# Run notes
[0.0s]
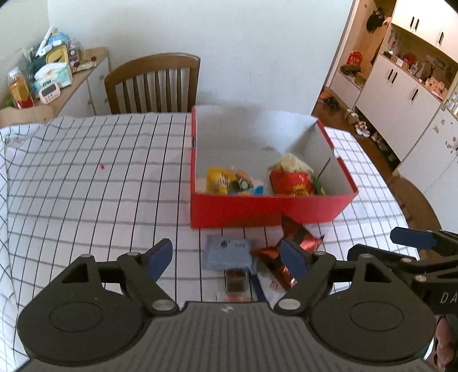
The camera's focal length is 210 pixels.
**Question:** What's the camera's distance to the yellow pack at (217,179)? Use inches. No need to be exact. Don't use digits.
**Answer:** fourteen inches

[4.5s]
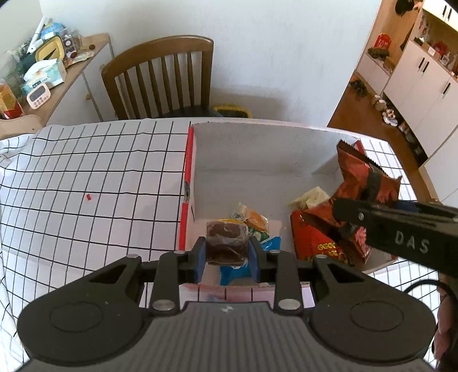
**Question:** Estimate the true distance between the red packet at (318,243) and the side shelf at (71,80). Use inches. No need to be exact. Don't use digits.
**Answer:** thirty-two inches

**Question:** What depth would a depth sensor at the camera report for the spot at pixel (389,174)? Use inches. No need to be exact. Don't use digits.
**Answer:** sixteen inches

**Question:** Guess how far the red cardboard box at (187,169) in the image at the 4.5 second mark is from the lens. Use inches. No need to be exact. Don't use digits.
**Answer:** ten inches

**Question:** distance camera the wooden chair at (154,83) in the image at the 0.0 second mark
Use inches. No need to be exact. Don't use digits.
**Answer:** thirty-four inches

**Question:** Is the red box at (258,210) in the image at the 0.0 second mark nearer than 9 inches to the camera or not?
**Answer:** no

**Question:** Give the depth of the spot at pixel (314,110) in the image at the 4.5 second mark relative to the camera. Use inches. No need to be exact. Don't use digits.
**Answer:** forty-seven inches

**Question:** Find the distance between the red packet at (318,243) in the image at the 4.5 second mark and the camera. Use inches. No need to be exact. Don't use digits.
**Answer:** ten inches

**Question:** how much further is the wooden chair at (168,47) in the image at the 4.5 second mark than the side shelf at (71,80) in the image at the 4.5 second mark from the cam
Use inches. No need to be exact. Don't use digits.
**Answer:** six inches

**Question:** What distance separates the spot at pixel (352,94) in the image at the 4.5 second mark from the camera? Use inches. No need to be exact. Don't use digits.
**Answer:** seventy-eight inches

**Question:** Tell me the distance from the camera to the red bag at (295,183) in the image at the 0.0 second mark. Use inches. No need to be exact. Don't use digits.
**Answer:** fifteen inches

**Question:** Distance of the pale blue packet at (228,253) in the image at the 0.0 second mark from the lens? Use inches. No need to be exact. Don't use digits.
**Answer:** thirteen inches

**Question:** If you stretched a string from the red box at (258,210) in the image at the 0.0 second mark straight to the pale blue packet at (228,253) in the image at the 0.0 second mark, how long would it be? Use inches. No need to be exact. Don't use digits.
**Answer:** three inches

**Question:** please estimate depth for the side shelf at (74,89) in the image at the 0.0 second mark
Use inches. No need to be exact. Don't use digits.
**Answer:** twenty-two inches

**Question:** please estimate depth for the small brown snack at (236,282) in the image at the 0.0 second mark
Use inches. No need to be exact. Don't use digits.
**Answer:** eleven inches

